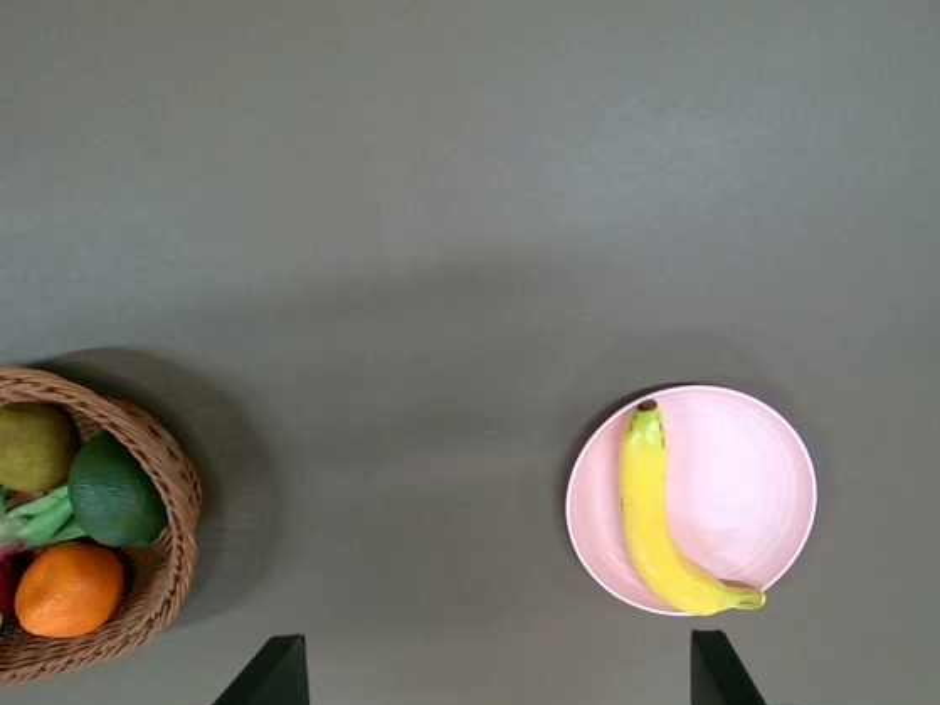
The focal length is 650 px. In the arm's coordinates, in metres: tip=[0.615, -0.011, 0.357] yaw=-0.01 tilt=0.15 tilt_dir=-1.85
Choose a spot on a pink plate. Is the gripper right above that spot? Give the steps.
Pink plate: pixel (742, 495)
Spot straight below the gripper: (541, 364)
Error right in the picture ~ 0.163 m
Error up in the picture ~ -0.111 m
Picture right, in the arm's axes = (cos(yaw), sin(yaw)) = (cos(-0.01), sin(-0.01)) = (1.000, -0.010)
Picture up, in the arm's axes = (-sin(yaw), cos(yaw)) = (0.010, 1.000)
Move = error right * picture right + error up * picture up = 0.163 * (1.000, -0.010) + (-0.111) * (0.010, 1.000) = (0.162, -0.113) m
New position = tip + move = (0.615, -0.011) + (0.162, -0.113) = (0.777, -0.124) m
Length of the move = sqrt(0.162**2 + (-0.113)**2) = 0.198 m
Lined up (within 0.02 m)? 0.198 >= 0.02, so no
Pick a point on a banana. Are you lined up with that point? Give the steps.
Banana: pixel (666, 571)
Spot straight below the gripper: (541, 364)
Error right in the picture ~ 0.099 m
Error up in the picture ~ -0.162 m
Picture right, in the arm's axes = (cos(yaw), sin(yaw)) = (cos(-0.01), sin(-0.01)) = (1.000, -0.010)
Picture up, in the arm's axes = (-sin(yaw), cos(yaw)) = (0.010, 1.000)
Move = error right * picture right + error up * picture up = 0.099 * (1.000, -0.010) + (-0.162) * (0.010, 1.000) = (0.097, -0.163) m
New position = tip + move = (0.615, -0.011) + (0.097, -0.163) = (0.712, -0.174) m
Length of the move = sqrt(0.097**2 + (-0.163)**2) = 0.190 m
Lined up (within 0.02 m)? 0.190 >= 0.02, so no
